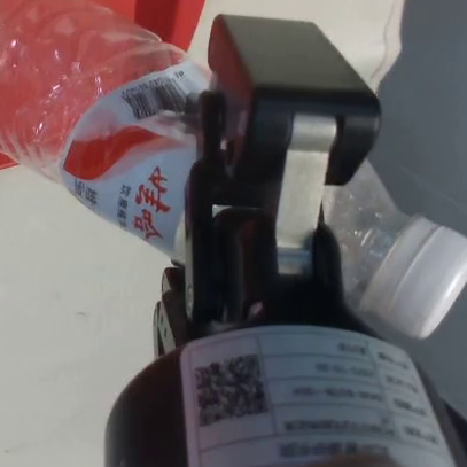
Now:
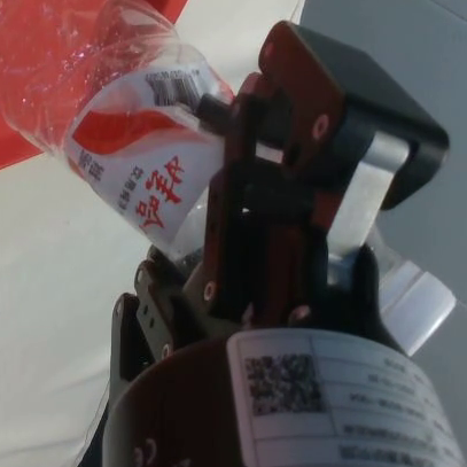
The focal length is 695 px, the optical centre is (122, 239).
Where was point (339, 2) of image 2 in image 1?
out of view
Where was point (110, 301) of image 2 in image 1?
hidden
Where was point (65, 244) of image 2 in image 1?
[149, 250]
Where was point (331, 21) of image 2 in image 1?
out of view
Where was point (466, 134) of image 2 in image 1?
out of view
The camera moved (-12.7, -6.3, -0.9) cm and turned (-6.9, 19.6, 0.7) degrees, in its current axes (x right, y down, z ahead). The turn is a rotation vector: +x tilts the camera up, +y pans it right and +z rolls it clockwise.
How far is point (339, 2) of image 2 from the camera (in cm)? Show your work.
Same point in image 1: out of view, so can't triangulate
Depth by eye ~ 109.7 cm
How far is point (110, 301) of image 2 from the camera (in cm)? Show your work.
Same point in image 1: hidden, so can't triangulate
Depth by eye ~ 72.1 cm
